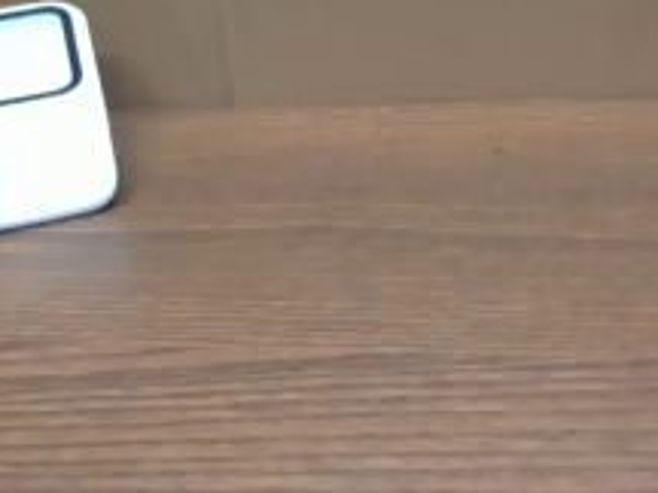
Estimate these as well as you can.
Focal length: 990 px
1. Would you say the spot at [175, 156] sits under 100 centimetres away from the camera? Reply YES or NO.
YES
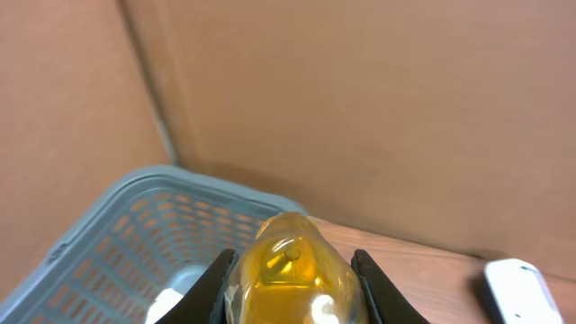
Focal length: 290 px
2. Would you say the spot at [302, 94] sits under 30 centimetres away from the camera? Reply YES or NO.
NO
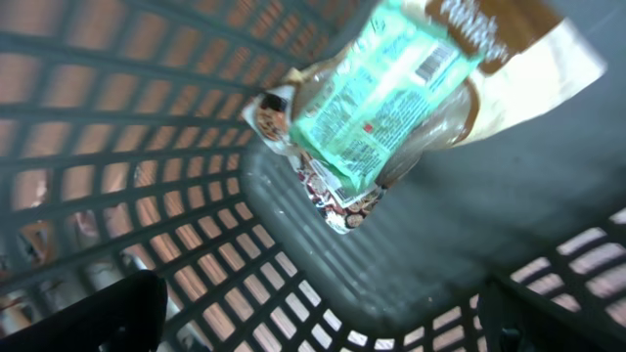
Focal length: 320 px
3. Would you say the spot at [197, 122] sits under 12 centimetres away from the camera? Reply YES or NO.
NO
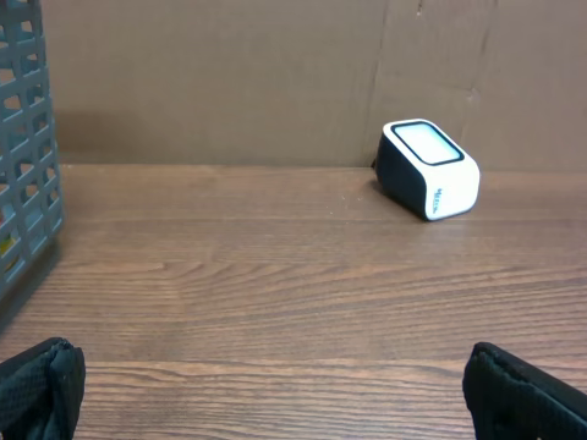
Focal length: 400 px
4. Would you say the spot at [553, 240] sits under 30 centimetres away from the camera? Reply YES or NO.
NO
